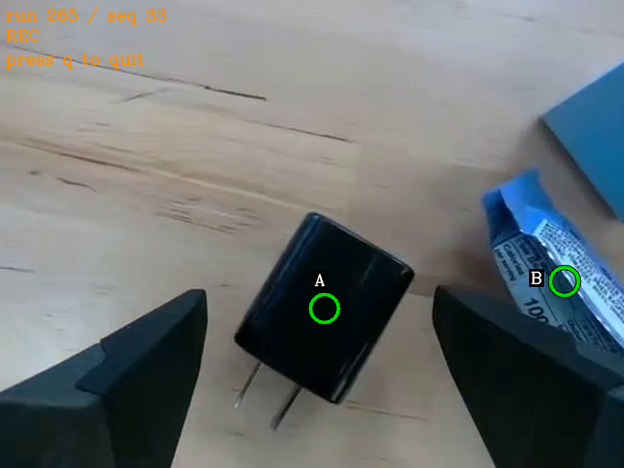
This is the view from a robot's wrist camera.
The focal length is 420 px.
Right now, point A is 4 mm from the gripper tips.
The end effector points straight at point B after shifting 61 mm right and 7 mm up.
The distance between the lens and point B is 107 mm.
